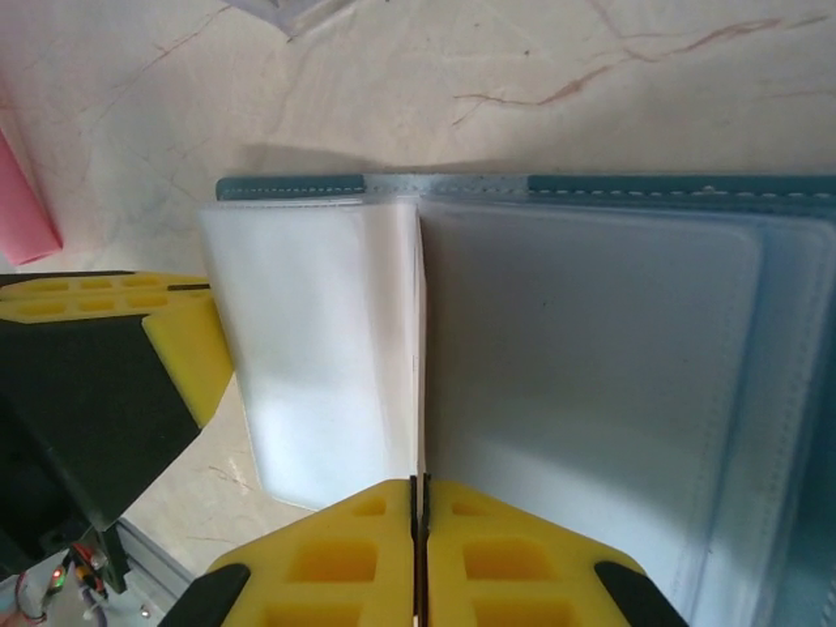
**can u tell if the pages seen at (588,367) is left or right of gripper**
Right.

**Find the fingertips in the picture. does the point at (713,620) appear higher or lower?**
Lower.

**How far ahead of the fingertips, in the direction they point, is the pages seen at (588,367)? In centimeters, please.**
1.7 centimeters.

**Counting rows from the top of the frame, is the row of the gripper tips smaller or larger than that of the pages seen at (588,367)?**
Larger.

